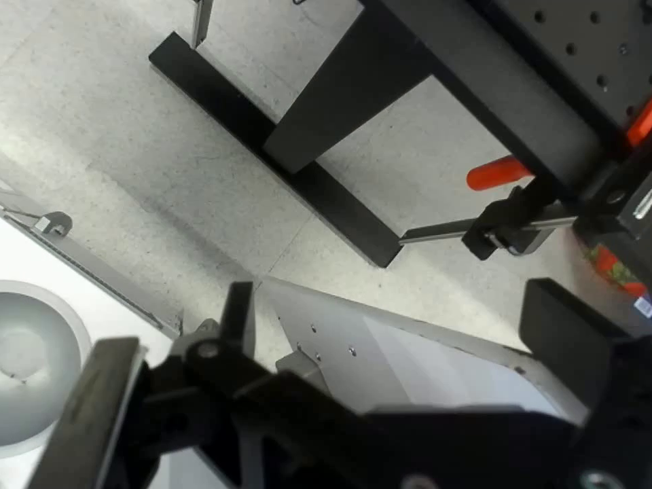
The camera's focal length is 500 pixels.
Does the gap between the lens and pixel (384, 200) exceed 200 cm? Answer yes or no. No.
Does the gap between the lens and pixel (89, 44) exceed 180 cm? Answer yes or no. No.
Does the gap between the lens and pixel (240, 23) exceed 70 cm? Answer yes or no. Yes.
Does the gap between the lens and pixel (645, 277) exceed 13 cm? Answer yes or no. Yes.
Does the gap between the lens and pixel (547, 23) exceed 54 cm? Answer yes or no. No.
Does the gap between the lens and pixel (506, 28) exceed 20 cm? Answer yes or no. Yes.
